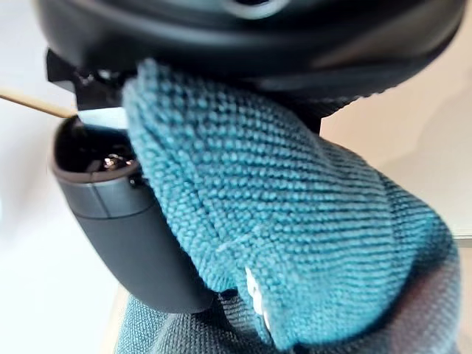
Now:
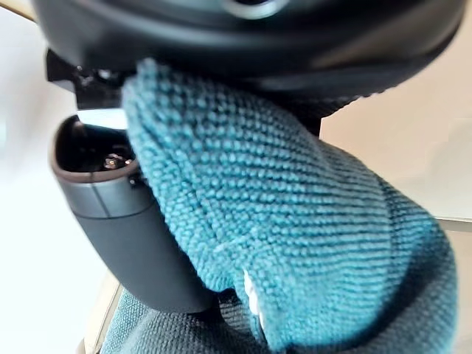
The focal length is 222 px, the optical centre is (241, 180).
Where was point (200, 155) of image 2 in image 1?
moved
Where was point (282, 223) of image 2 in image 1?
moved
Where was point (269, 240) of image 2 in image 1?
moved
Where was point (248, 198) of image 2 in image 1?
moved
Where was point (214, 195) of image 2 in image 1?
moved
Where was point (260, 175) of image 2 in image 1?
moved
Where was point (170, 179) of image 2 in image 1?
moved
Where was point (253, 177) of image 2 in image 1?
moved
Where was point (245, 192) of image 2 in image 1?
moved
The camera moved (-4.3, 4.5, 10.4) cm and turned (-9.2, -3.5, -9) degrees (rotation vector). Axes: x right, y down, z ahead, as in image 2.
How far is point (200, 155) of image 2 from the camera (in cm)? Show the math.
Match in image 1: it moved, so can't triangulate
Depth by eye ≈ 4.9 cm
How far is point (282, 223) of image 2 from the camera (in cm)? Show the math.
Match in image 1: it moved, so can't triangulate
Depth by eye ≈ 5.5 cm
